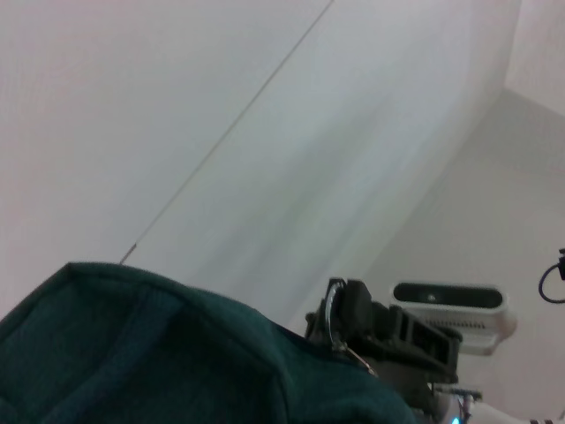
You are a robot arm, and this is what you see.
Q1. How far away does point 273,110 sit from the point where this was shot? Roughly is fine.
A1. 29 inches

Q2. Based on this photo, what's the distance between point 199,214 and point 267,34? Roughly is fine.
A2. 10 inches

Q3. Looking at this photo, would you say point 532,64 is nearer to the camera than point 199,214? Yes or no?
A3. no

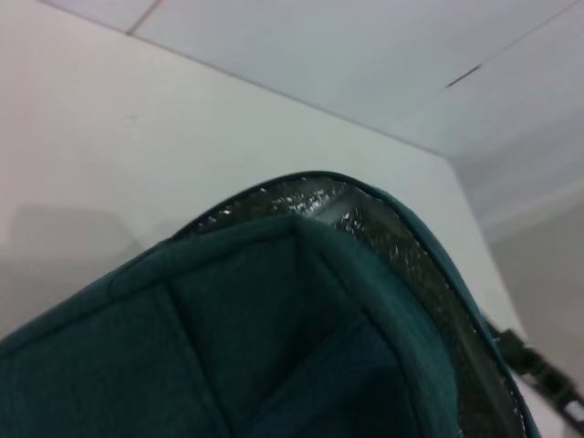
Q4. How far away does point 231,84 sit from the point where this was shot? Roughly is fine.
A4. 21 inches

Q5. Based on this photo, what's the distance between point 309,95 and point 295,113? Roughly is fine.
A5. 1 inch

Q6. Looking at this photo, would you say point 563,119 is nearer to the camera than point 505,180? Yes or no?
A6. yes

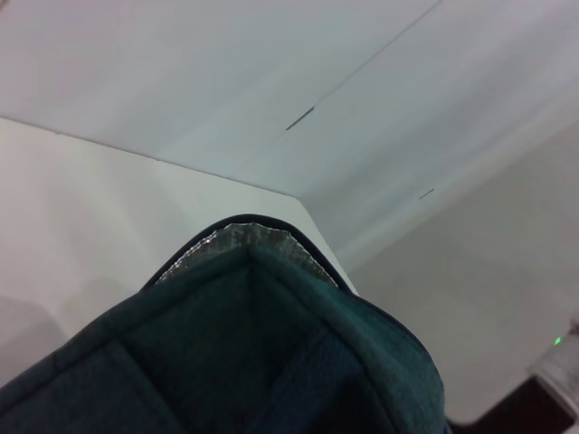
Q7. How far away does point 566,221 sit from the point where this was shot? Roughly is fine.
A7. 58 inches

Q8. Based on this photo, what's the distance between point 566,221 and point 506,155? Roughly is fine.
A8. 11 inches

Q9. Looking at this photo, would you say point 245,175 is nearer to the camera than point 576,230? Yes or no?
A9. yes

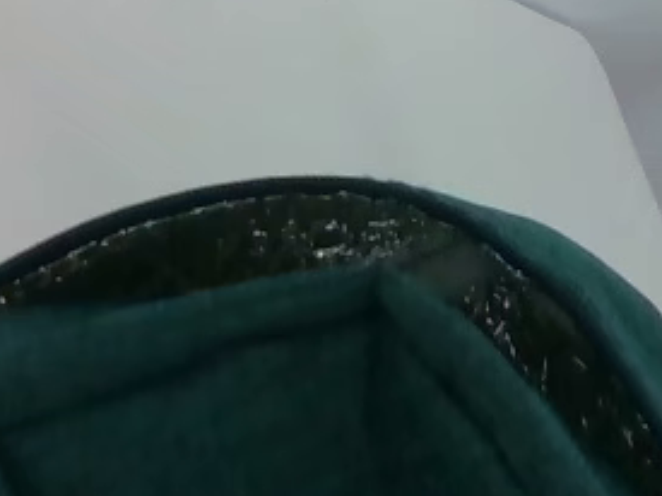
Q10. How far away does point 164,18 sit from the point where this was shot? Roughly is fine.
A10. 20 inches

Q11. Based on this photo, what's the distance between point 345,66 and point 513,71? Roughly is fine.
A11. 7 inches

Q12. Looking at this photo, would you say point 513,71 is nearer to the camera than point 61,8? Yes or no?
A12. no

